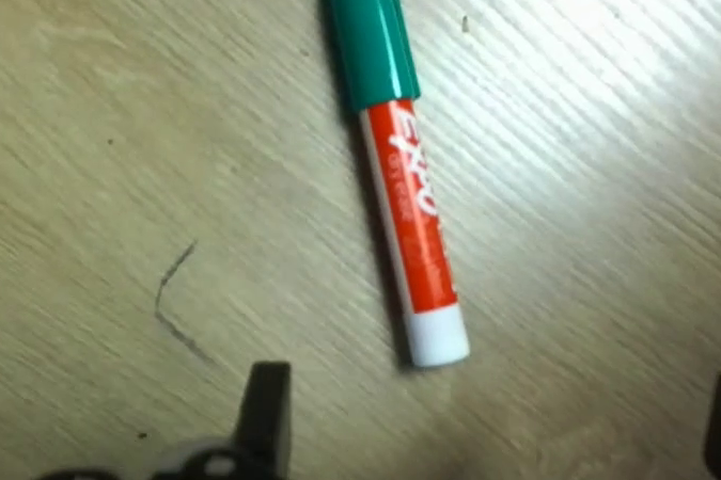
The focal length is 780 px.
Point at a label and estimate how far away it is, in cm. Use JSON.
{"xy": [390, 117], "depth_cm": 23.8}
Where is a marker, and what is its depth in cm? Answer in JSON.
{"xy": [366, 9], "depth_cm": 23.4}
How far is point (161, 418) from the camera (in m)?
0.254
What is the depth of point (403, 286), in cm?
24.4
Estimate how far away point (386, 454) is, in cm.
25.9
